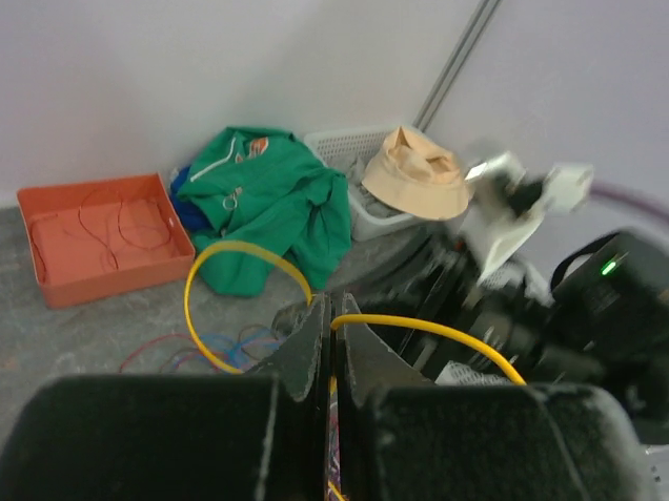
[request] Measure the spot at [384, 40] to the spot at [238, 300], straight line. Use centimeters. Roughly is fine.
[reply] 56 cm
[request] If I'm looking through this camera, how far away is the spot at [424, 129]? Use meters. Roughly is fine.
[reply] 1.03 m
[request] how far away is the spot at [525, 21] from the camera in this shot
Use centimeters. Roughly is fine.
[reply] 78 cm
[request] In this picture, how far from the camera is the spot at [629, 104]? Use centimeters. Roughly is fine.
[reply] 67 cm
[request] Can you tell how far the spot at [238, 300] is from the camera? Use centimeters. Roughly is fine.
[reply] 66 cm
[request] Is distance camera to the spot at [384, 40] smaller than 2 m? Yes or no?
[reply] yes
